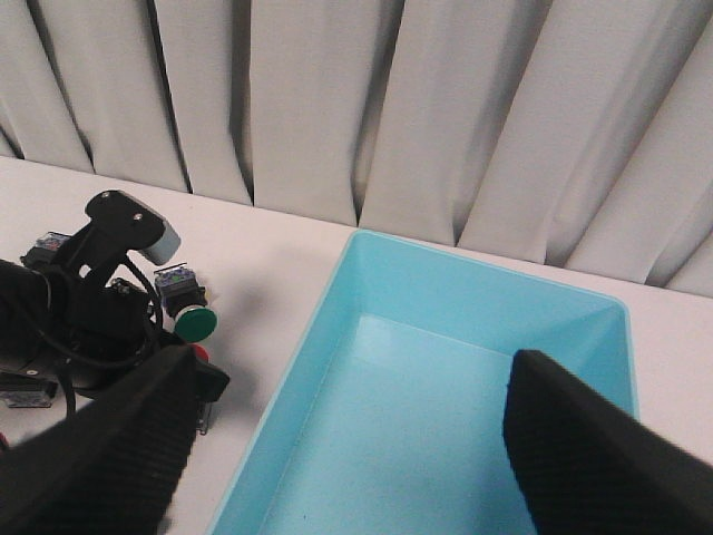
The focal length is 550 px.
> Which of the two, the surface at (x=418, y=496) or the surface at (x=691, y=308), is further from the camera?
Probably the surface at (x=691, y=308).
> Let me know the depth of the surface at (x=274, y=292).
Looks like 22.1 in.
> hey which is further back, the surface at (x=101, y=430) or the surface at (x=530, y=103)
My answer is the surface at (x=530, y=103).
